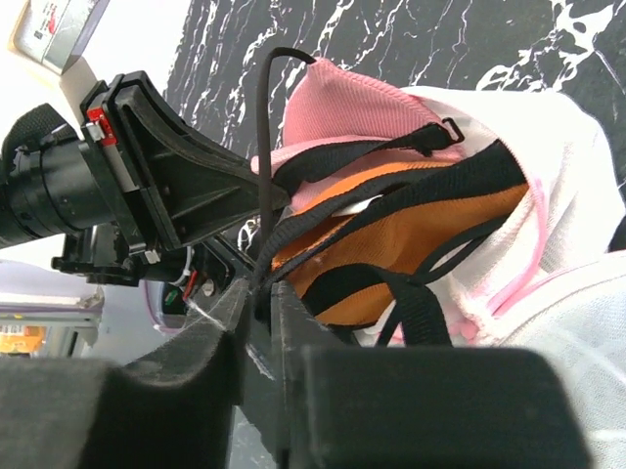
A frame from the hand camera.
| depth at the point at (625, 304) | 18 cm |
| depth of the point at (99, 100) | 21 cm |
| straight-line distance the point at (239, 208) to the point at (194, 138) | 5 cm |
| farther from camera (the point at (177, 57) vs the point at (239, 208)) | The point at (177, 57) |
| estimated 3D distance, the point at (177, 57) to the point at (453, 238) | 62 cm |
| depth order the point at (27, 353) vs the point at (194, 138) - farther | The point at (27, 353) |
| depth to the point at (453, 238) | 21 cm |
